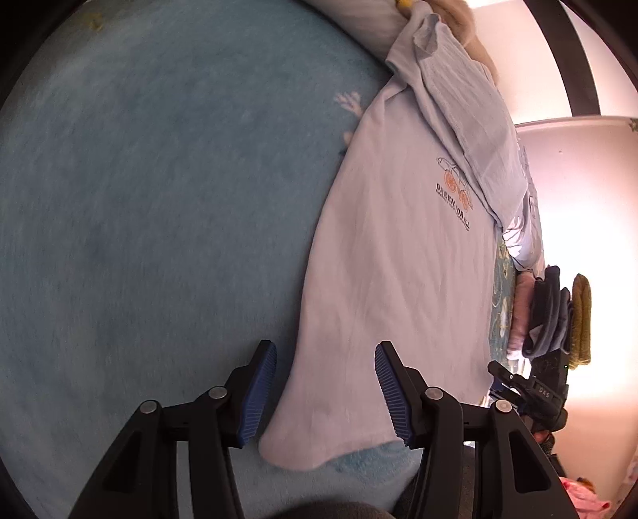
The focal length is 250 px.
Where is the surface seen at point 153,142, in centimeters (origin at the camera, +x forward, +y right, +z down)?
(9.0, -8.8, -7.2)

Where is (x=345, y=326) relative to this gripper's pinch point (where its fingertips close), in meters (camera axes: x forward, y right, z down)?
(0.030, 0.015, -0.004)

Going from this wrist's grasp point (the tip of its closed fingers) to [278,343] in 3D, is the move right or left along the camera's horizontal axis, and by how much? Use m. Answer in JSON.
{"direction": "left", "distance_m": 0.025}

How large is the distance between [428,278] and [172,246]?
0.21m

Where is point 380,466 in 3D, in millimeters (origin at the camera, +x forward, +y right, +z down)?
(196, 61, 194)

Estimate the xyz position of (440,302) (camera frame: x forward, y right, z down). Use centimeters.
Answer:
(24.0, 12.7, 2.4)

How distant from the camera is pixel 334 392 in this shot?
0.15m

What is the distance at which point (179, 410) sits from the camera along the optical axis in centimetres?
6.7

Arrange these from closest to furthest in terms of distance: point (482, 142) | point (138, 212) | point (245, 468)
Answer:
1. point (138, 212)
2. point (245, 468)
3. point (482, 142)

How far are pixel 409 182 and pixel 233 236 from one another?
0.17 metres

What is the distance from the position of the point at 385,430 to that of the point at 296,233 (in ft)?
0.59

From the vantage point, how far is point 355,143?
165 millimetres

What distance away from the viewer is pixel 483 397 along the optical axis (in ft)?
1.04

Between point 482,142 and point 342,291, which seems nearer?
point 342,291

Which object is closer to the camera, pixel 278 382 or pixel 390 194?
pixel 278 382

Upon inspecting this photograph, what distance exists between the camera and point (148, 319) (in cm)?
9.5

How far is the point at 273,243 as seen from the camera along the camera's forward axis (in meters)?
0.13

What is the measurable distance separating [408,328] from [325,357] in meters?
0.09

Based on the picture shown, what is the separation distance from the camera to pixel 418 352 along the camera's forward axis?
0.21m

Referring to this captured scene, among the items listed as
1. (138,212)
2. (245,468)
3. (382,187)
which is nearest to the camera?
(138,212)

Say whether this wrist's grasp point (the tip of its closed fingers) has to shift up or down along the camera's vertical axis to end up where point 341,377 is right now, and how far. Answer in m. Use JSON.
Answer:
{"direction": "down", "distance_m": 0.031}

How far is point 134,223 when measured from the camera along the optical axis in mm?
89

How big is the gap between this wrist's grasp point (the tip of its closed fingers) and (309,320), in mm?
18

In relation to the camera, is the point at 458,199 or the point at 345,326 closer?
the point at 345,326

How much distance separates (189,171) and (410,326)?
7.91 inches

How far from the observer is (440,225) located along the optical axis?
0.785 ft

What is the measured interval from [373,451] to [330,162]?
25.1 centimetres
